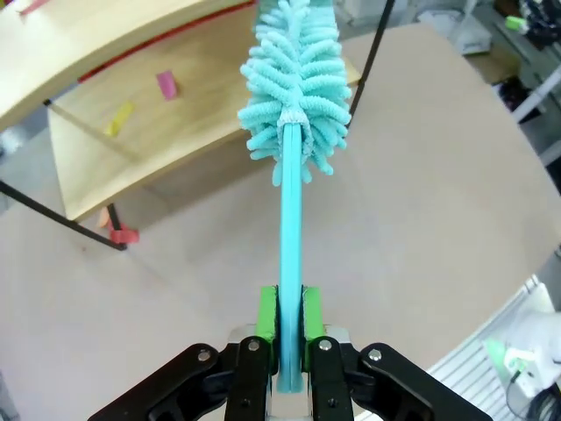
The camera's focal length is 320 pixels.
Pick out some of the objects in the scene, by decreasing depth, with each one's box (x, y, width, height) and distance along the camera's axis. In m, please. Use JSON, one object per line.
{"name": "cardboard box", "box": [465, 45, 56, 39], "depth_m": 1.677}
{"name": "wooden shelf", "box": [48, 6, 207, 214], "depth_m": 0.369}
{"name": "pink sticky note", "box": [157, 70, 20, 30], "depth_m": 0.358}
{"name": "yellow sticky note", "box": [104, 101, 30, 36], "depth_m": 0.344}

